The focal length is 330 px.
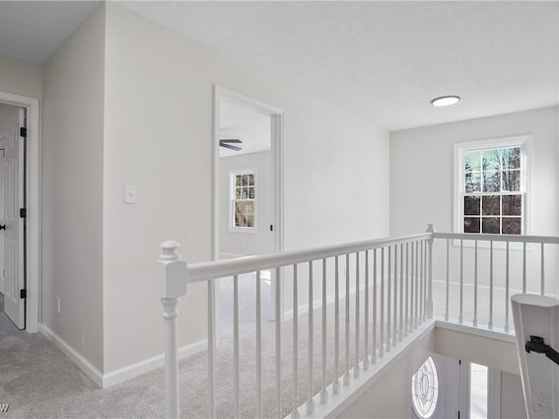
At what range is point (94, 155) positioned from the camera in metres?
2.10

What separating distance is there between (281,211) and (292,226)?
233 mm

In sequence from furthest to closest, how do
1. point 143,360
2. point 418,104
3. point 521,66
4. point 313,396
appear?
point 418,104 > point 521,66 > point 143,360 > point 313,396

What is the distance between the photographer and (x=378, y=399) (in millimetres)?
2160

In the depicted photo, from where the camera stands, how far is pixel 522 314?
1.07 m

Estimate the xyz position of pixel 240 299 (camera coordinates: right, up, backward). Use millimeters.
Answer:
(-480, -1084, -3979)

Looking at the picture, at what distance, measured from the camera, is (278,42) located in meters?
2.55

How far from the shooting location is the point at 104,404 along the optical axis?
71.2 inches

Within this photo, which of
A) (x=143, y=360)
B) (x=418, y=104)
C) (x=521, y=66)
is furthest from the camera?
(x=418, y=104)

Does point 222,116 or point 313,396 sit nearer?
point 313,396

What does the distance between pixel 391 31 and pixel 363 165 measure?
8.10 ft

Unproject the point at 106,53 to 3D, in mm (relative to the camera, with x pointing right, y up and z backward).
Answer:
(-1068, 963, -2007)

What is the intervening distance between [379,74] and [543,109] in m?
2.54

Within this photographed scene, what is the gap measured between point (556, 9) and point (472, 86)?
1328mm

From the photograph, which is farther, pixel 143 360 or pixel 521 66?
pixel 521 66

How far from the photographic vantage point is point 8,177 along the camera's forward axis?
3202mm

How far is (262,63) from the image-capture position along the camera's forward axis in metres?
2.89

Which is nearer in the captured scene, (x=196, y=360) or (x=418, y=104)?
(x=196, y=360)

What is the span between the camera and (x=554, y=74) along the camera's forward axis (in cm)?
317

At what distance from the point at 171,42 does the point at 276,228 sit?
183 centimetres

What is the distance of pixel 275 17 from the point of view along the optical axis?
87.0 inches

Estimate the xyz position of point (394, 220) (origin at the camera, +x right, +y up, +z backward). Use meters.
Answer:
(1.85, -0.17, -5.39)

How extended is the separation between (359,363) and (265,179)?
5.12m
